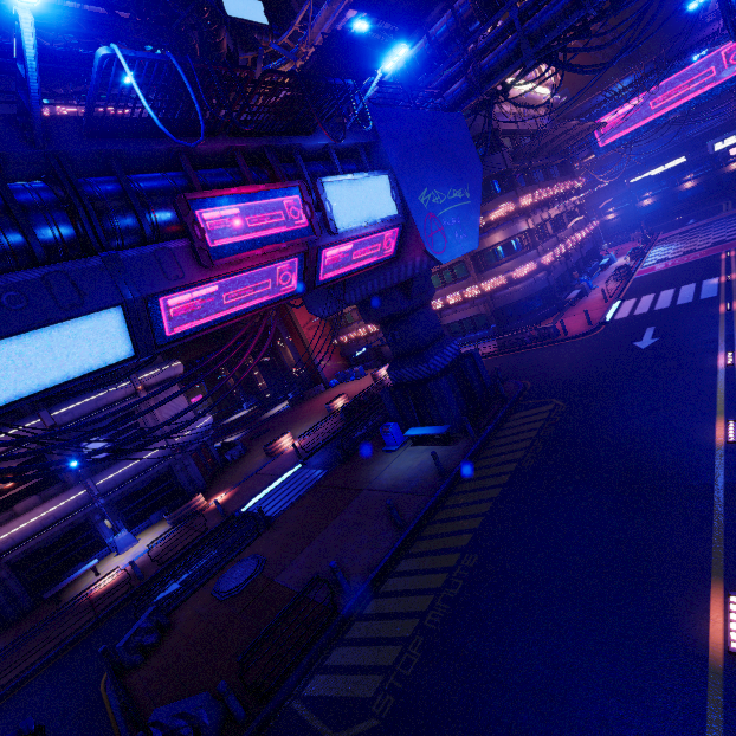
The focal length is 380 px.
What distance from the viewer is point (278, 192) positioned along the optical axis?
9941 millimetres

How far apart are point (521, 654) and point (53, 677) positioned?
16809 millimetres

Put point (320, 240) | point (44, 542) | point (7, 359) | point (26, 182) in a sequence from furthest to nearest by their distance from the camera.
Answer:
point (44, 542) > point (320, 240) > point (26, 182) > point (7, 359)

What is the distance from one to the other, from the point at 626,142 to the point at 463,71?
32436 mm

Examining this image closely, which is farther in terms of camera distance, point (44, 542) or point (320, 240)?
point (44, 542)

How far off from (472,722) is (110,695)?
11.1 m

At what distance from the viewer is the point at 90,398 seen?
909 inches

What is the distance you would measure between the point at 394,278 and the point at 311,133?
6.62 m

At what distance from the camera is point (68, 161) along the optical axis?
7649mm

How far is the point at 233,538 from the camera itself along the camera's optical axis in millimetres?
18135

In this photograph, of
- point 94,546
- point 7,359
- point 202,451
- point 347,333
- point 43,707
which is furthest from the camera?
point 347,333

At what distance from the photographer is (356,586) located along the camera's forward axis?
11.1 m

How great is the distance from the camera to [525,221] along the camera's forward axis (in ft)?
94.8

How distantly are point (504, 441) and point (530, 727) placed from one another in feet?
32.8

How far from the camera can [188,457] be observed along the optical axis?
2713 centimetres

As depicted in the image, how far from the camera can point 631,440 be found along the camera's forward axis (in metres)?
12.1

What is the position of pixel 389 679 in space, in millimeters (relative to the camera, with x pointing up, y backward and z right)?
(-6766, -8258, 483)

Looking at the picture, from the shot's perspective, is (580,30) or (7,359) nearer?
(7,359)

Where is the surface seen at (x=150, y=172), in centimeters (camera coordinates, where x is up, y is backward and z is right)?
(479, -929, -530)

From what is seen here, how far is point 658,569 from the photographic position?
7887mm

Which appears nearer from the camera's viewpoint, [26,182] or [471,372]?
[26,182]

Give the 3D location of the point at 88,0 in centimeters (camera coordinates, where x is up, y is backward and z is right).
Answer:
(1379, -1423, -1049)

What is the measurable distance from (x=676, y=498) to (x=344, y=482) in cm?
1258
